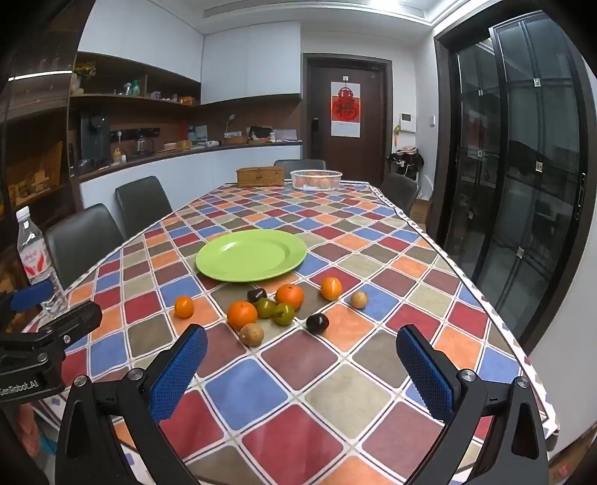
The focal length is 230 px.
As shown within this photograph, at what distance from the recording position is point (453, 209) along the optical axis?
1723 mm

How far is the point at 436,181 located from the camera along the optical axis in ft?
5.831

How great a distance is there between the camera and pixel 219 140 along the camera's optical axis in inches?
87.53

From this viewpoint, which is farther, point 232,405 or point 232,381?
point 232,381

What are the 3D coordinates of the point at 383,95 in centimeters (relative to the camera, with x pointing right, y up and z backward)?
(93.1, 184.9, -203.1)

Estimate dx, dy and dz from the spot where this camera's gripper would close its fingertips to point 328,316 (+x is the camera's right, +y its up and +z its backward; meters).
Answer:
(0.036, -0.046, -0.184)

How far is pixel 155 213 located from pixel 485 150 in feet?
7.386

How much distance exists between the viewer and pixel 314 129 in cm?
232.5

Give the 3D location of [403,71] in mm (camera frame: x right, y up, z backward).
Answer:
(1131, 2070, -1754)

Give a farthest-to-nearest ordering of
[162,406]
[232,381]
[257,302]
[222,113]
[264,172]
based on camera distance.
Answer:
[222,113] > [264,172] > [257,302] > [232,381] > [162,406]

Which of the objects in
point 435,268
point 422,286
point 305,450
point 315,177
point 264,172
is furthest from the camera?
point 264,172

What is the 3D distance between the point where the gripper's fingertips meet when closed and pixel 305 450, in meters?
0.133

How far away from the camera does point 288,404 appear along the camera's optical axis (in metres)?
0.194

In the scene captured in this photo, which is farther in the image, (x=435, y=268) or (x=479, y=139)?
(x=479, y=139)

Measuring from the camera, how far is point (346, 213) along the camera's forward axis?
735 millimetres

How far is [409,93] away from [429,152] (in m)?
0.797

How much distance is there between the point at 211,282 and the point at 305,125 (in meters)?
2.321

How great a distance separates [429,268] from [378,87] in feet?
8.602

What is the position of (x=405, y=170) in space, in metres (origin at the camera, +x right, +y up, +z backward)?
(1.038, 0.871, -2.027)

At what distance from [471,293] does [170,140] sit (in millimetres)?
2585

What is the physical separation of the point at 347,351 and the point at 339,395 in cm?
6.2

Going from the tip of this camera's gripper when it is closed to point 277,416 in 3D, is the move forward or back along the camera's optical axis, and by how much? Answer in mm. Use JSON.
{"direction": "forward", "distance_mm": 50}

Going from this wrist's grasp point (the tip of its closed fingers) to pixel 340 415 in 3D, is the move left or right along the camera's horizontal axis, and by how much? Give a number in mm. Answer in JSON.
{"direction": "right", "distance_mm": 36}

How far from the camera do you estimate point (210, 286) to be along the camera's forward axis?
0.373 m

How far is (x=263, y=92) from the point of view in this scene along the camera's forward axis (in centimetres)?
174.9

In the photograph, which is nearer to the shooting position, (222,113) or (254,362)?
(254,362)

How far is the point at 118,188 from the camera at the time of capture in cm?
90.3
